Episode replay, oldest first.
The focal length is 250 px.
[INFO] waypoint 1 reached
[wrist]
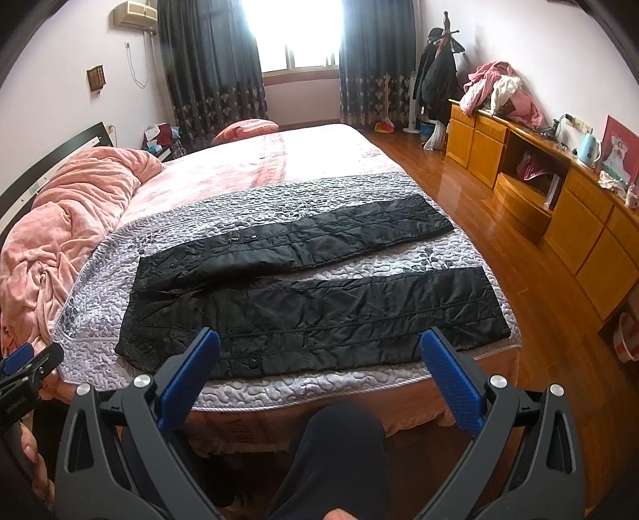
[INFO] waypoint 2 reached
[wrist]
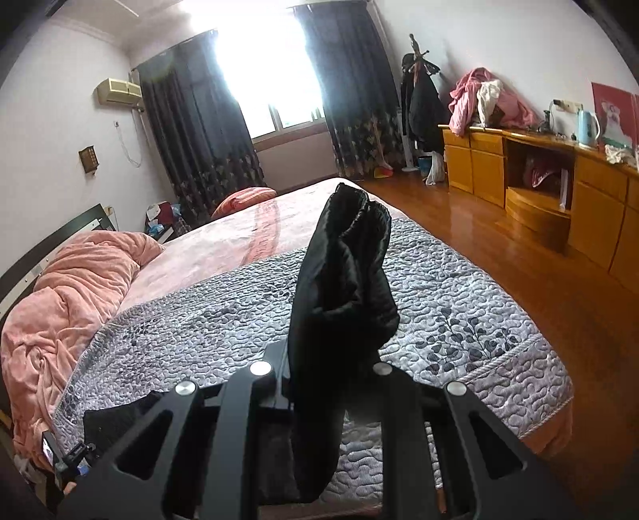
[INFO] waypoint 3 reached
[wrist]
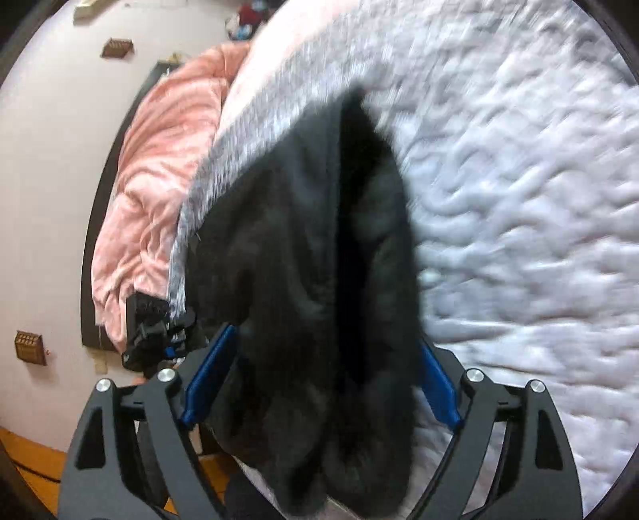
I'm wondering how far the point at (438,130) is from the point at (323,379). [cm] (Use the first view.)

285.6 cm

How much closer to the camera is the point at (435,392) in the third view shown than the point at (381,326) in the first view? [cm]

38.3 cm

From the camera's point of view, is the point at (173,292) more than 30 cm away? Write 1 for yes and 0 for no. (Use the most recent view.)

1

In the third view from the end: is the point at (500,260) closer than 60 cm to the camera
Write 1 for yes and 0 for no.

0

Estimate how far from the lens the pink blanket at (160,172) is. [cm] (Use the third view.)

64.8 cm

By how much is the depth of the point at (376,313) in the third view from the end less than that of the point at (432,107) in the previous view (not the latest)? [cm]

136.8 cm

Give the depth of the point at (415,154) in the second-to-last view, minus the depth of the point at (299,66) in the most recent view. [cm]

276.4 cm

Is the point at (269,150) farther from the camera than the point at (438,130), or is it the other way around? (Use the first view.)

the point at (438,130)

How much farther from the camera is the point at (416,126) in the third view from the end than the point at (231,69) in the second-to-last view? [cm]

62.1 cm

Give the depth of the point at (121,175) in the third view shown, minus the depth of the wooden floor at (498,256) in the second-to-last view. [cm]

-49.0 cm

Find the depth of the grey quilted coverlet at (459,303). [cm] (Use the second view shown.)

46.3 cm

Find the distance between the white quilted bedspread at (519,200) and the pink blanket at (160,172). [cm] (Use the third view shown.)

88.5 cm

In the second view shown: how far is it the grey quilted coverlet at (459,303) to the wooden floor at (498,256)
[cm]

108.5 cm

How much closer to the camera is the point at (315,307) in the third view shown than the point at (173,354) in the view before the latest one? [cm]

41.2 cm

